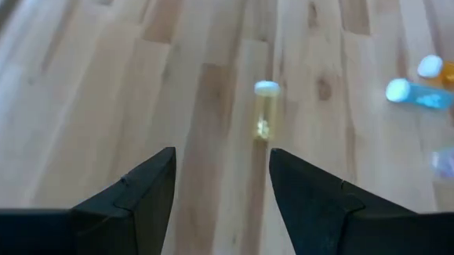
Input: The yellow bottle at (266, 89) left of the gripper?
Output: No.
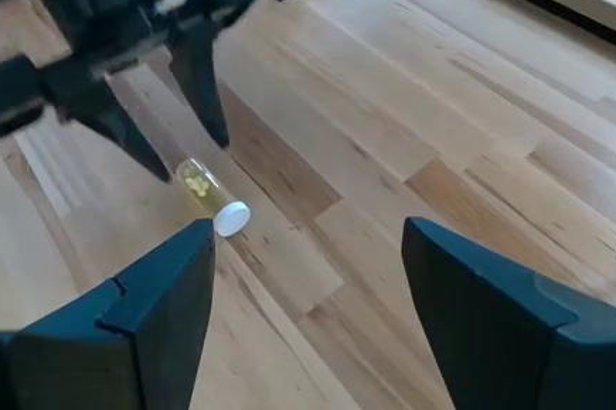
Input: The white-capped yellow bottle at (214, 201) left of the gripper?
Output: Yes.
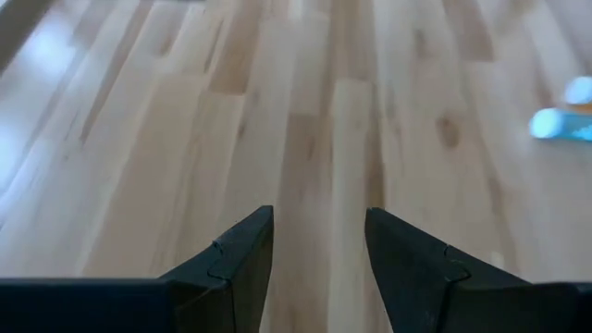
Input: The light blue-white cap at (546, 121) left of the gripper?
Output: No.
